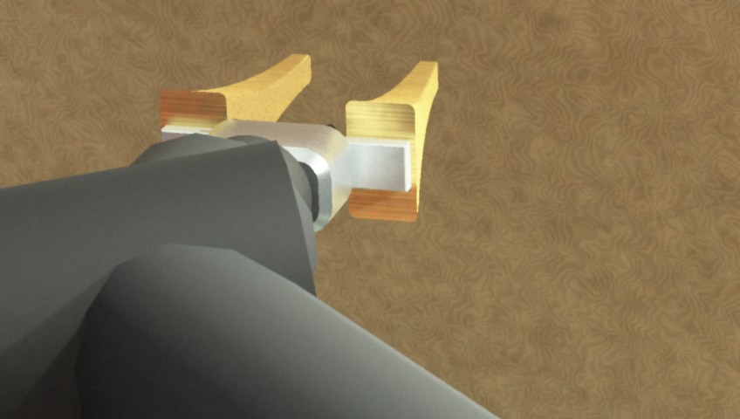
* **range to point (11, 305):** 79.7 cm
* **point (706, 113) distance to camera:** 113.1 cm
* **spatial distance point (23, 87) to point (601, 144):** 29.5 cm
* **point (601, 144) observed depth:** 117.1 cm
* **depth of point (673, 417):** 128.3 cm
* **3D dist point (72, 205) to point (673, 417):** 52.6 cm
